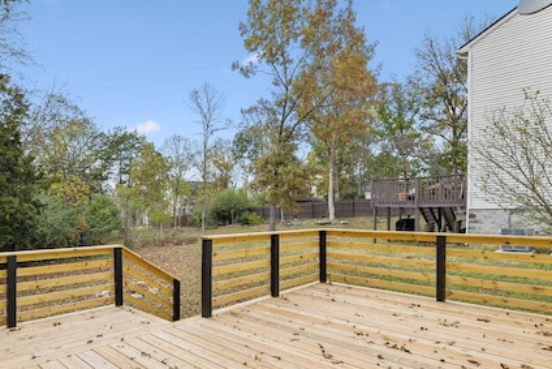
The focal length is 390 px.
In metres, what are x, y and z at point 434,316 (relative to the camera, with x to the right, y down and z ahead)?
(1.71, 1.45, 4.34)

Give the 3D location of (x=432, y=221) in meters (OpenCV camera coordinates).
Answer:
(5.42, 1.33, 14.15)

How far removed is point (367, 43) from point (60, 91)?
11.0 metres

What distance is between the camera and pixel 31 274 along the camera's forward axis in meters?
3.90

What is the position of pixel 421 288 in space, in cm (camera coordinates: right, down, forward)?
(186, 137, 516)

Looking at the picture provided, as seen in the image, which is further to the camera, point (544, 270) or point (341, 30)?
point (341, 30)

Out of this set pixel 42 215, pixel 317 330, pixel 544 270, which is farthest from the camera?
pixel 42 215

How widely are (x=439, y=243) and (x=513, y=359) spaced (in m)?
1.92

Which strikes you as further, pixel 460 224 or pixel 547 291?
pixel 460 224

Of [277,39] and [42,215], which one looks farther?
[277,39]

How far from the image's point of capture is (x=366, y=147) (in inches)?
1076

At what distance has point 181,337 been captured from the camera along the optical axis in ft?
11.5

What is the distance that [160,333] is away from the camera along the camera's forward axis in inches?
141

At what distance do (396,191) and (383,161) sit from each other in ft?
48.2

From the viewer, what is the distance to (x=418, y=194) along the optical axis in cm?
1247

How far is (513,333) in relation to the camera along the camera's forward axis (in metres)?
3.82

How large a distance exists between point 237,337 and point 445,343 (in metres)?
1.85

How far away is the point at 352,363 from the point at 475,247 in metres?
8.99

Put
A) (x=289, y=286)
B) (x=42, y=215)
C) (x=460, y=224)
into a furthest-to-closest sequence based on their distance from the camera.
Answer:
1. (x=460, y=224)
2. (x=42, y=215)
3. (x=289, y=286)

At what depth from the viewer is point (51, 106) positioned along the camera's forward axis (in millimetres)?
9951

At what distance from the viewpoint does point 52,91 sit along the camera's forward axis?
390 inches

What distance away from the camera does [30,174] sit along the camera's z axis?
828 cm

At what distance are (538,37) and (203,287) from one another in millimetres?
10674
